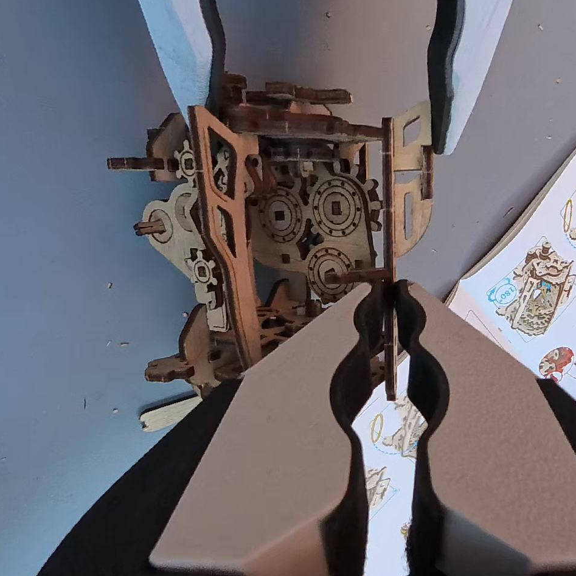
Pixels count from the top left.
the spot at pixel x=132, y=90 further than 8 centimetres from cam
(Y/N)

Y

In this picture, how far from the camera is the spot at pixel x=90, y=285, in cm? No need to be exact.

19 centimetres

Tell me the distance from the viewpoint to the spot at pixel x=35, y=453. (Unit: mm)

198 millimetres

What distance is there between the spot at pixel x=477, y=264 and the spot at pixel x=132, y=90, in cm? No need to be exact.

16 centimetres

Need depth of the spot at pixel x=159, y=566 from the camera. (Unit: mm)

66 millimetres

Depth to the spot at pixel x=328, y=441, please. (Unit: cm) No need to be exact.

8 centimetres

